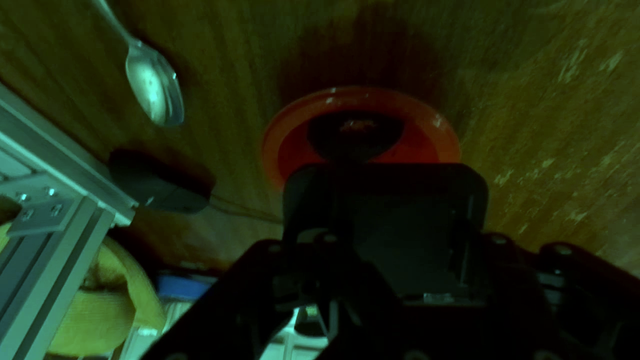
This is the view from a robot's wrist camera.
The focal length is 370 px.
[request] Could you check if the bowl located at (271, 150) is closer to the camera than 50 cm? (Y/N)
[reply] Y
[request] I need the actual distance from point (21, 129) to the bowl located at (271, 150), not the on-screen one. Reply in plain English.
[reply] Around 22.6 cm, point to point.
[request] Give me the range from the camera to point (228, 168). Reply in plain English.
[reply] It's 38.1 cm away.
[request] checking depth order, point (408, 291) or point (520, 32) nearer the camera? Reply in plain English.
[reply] point (408, 291)
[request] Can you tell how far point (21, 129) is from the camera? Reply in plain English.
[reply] 31.8 cm or so.
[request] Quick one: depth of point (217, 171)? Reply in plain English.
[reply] It's 38.7 cm away.
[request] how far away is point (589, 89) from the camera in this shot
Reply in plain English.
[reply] I'd say 26.4 cm.
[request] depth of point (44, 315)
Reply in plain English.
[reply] 31.6 cm or so.
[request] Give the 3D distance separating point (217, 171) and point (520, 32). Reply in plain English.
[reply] 29.5 cm or so.
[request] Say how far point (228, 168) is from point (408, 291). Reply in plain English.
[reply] ~26.6 cm
